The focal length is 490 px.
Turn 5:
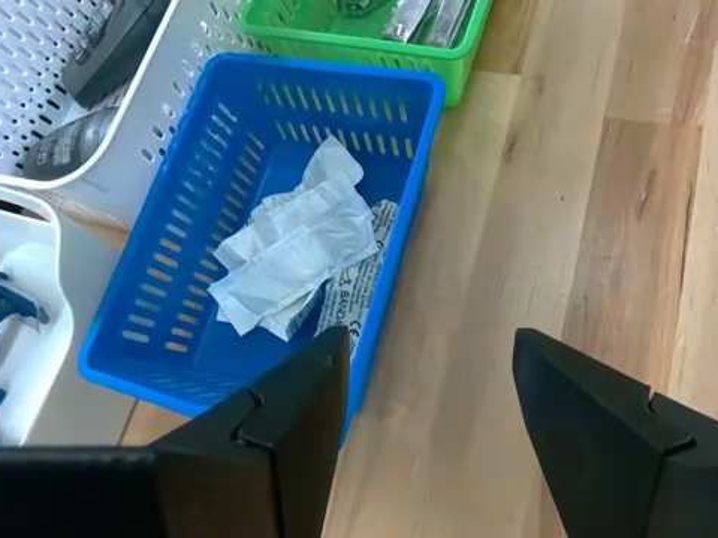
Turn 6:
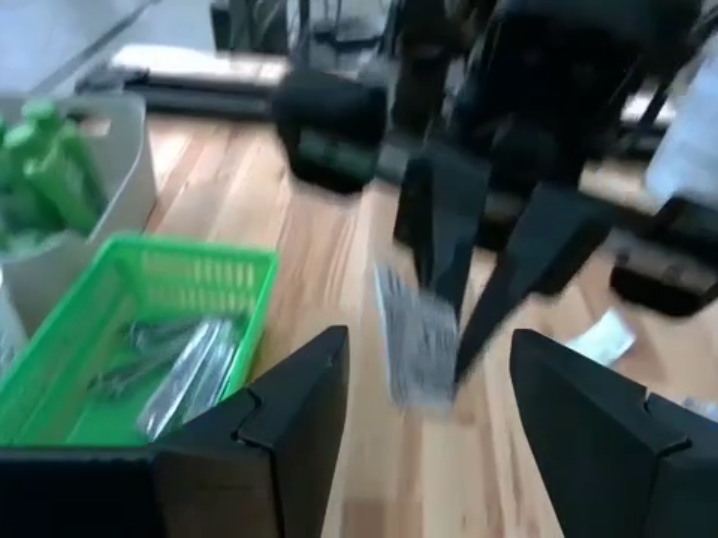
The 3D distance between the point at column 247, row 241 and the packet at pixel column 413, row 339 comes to 31.9 centimeters.
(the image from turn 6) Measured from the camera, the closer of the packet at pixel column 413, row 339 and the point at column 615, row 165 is the packet at pixel column 413, row 339.
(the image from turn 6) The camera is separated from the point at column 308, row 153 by 20.1 centimeters.
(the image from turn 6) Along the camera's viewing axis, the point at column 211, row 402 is 28.6 centimeters out.
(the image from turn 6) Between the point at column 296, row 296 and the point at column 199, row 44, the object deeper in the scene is the point at column 199, row 44.
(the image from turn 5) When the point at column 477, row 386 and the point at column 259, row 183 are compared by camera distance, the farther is the point at column 259, row 183.
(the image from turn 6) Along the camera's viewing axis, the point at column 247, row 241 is 41.5 centimeters out.
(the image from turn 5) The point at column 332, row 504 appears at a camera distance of 20.7 centimeters.
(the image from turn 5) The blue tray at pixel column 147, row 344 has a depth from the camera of 21.8 centimeters.
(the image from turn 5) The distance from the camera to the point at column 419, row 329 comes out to 22.1 centimeters.
